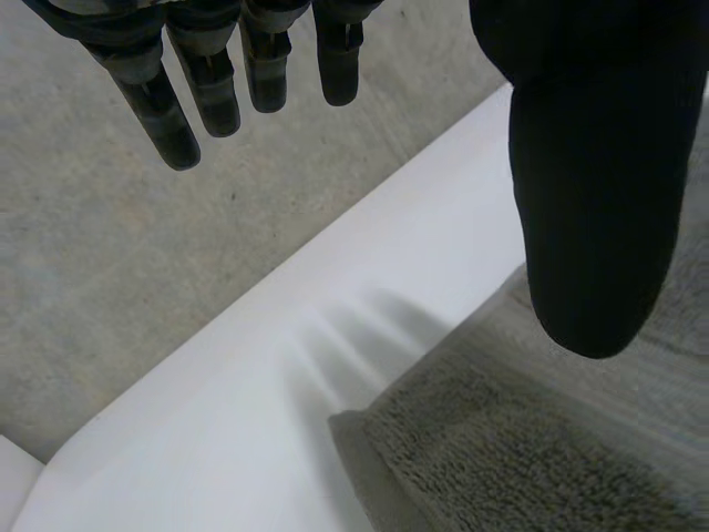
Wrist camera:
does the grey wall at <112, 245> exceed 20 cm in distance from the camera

yes

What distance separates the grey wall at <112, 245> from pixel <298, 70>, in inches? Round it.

About 12 in apart.

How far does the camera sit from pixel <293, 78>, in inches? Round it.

About 20 in.

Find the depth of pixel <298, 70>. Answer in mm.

Roughly 515 mm.

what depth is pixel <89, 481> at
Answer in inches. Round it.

The camera is 14 in from pixel <89, 481>.

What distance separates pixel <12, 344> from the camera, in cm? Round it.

It's roughly 47 cm from the lens.

